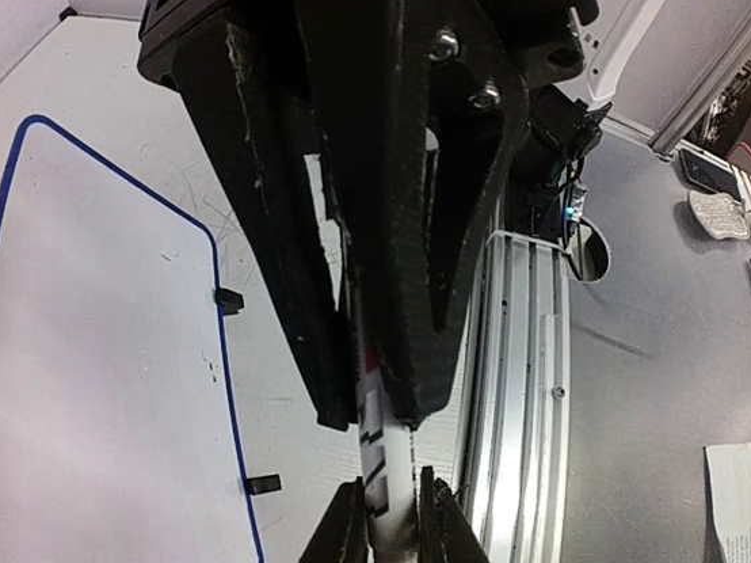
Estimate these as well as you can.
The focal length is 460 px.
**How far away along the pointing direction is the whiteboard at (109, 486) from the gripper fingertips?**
About 5.8 cm.

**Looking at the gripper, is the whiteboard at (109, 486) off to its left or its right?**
Left.

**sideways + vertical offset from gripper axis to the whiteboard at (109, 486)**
Left 15.2 cm / down 10.1 cm.

